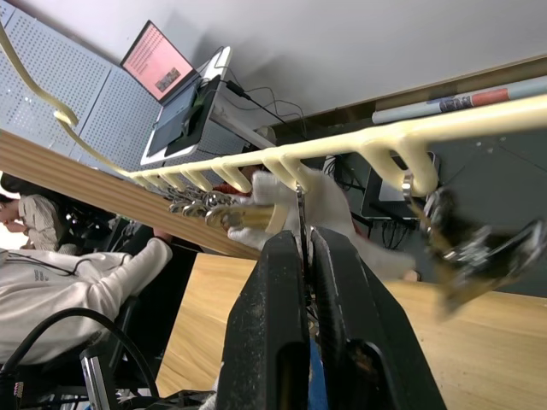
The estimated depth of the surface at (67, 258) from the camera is 41 in.
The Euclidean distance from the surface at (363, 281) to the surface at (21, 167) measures 18 in.
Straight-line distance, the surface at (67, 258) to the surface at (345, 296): 46 in.
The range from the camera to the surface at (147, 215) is 20 in.
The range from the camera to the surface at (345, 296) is 3 in.
